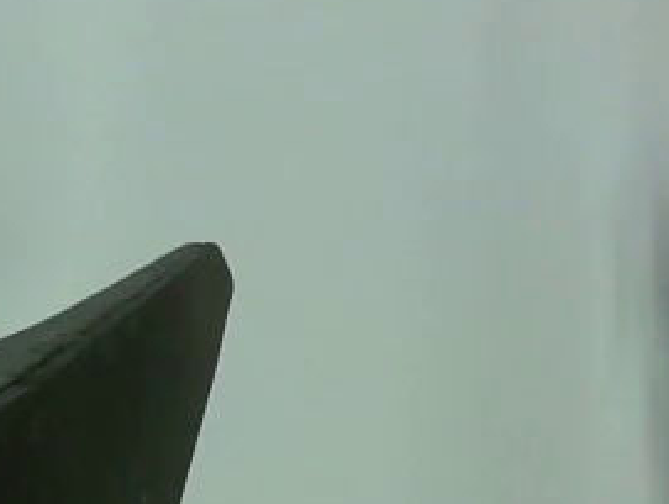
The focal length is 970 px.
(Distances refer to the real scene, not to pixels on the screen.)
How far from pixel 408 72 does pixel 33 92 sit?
0.157 m

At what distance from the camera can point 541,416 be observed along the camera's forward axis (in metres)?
0.438

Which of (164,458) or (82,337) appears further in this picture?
(164,458)

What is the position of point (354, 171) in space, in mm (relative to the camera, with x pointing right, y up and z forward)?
(8, 29, 350)

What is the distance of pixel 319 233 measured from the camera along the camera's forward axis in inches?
13.25

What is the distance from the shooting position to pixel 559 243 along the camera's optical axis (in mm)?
455

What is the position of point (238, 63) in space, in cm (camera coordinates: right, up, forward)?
(-3.0, 6.0, 31.1)

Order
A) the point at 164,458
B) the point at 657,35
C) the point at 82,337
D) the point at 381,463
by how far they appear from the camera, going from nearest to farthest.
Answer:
the point at 82,337 < the point at 164,458 < the point at 381,463 < the point at 657,35

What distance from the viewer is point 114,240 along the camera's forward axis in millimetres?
278

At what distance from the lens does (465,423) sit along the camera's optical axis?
1.293 feet

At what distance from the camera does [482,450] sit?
40.2 cm

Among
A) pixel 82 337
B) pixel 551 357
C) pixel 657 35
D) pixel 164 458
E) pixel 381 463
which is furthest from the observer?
pixel 657 35

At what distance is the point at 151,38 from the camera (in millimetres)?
288

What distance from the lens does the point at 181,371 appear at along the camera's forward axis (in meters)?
0.139

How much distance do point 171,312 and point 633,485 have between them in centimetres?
42.4

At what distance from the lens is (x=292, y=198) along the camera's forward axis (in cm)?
32.7

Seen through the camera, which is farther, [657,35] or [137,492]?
[657,35]

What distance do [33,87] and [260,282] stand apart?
3.66 inches

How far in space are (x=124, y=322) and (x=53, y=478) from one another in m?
0.021

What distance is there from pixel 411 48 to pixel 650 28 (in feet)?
0.780

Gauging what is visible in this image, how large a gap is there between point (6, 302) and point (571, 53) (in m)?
0.316

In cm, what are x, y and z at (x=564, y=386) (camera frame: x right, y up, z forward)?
(10.8, -6.3, 45.2)
